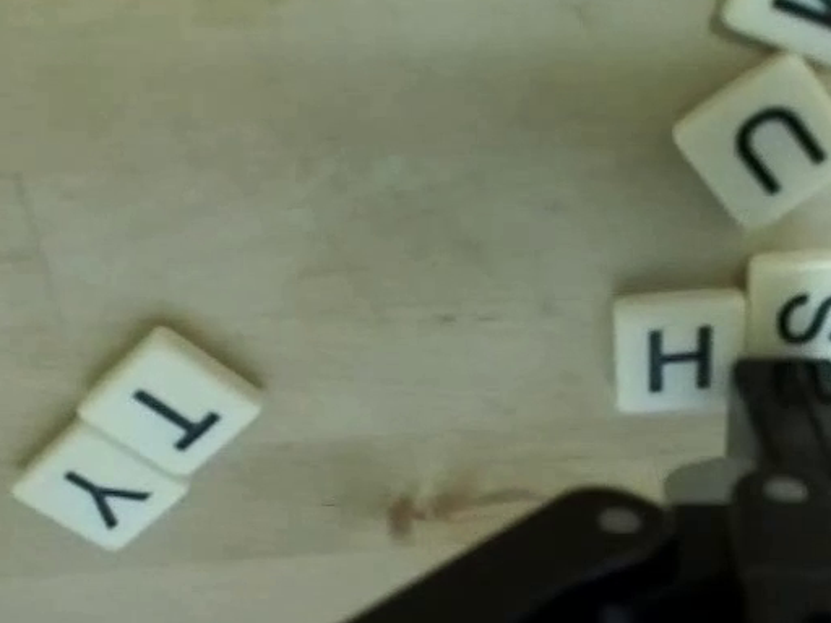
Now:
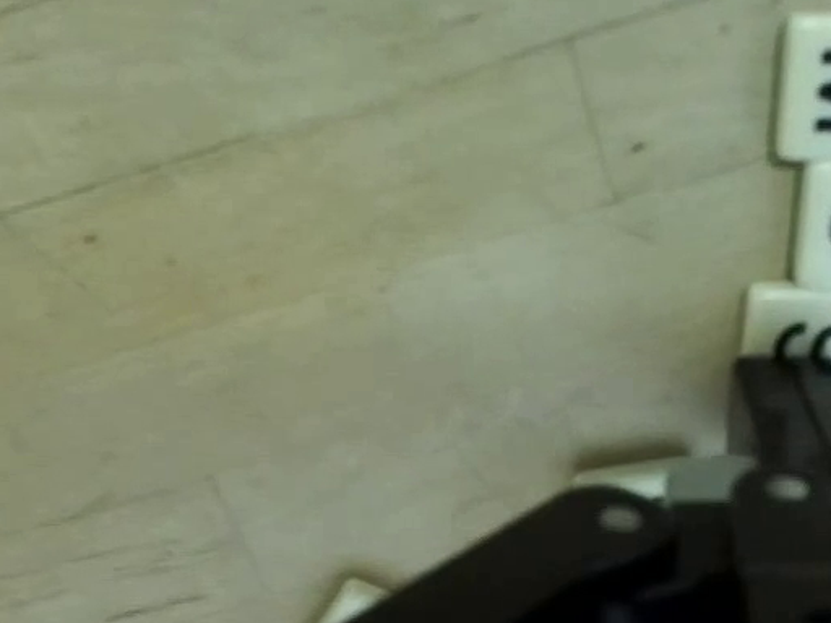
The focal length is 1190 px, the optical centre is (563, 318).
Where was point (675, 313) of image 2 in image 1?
[594, 113]
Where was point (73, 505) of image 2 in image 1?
out of view
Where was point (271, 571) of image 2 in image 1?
[70, 300]
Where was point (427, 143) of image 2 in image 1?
out of view
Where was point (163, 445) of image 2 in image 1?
out of view
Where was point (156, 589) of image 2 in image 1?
out of view
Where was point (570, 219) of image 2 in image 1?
out of view
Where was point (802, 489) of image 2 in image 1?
on the gripper
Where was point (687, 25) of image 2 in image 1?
out of view
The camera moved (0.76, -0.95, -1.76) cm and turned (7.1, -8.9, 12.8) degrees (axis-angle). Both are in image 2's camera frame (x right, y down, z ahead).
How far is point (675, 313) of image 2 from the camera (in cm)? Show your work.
Same point in image 1: (594, 113)
Lens distortion: small
With the camera's turn undone = (594, 113) rotated by (-7.1, 8.9, -12.8) degrees = (748, 237)
Parallax in y = 237 - 313 = -76 px
Pixels from centre = 237 - 318 = -81 px
Depth = (focal length · move down - pixels from centre · move ahead) / parallax = (1190 · (-0.95) - (-81) · (-1.76)) / (-76) = (-1130.5 - 142.56) / (-76) = -1273.06 / (-76) = 16.8 cm
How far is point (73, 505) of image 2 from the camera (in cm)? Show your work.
Same point in image 1: out of view, so can't triangulate
Estimated depth ≈ 17.6 cm
